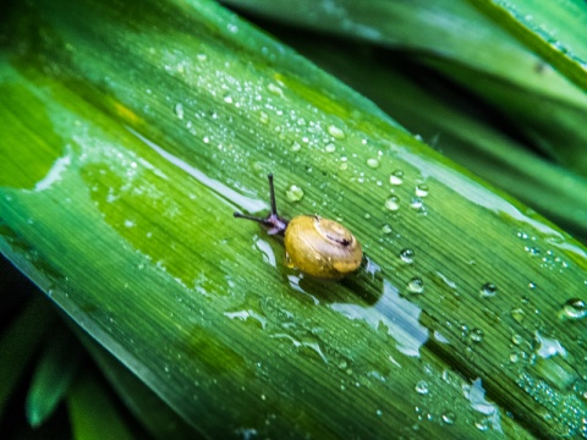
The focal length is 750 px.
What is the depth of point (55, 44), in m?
0.11
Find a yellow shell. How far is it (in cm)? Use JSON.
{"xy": [322, 247], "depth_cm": 9.0}
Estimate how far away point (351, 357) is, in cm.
9.3
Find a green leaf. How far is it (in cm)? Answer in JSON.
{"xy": [53, 377], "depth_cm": 10.7}
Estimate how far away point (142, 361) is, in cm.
9.2
